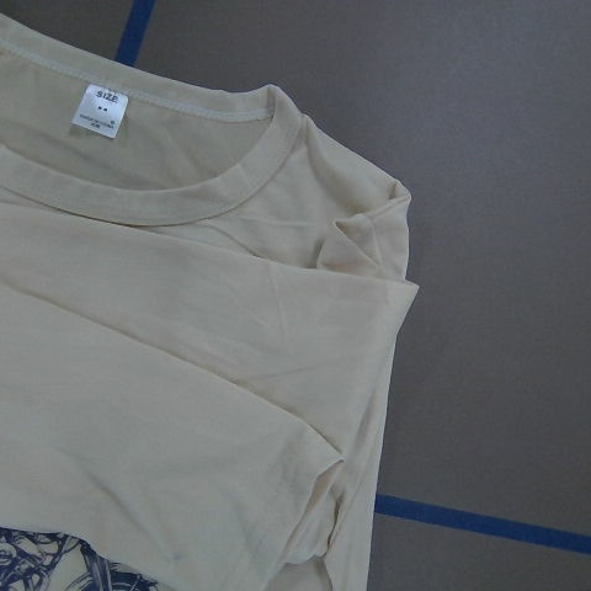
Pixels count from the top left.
Seen from the camera, the shirt lies at a depth of 11.7 inches.
In reality, the small white neck label is 0.9 inches wide.
The range from the camera to the small white neck label is 11.6 inches.
